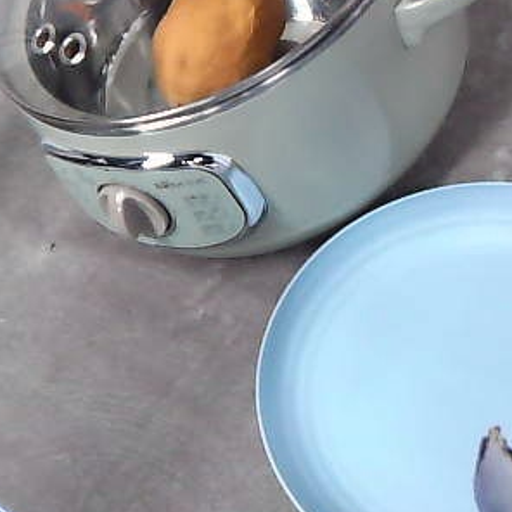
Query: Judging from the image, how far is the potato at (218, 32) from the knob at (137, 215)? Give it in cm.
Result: 10.6
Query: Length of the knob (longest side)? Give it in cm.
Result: 3.9
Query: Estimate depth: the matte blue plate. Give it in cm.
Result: 38.7
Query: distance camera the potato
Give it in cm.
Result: 40.5
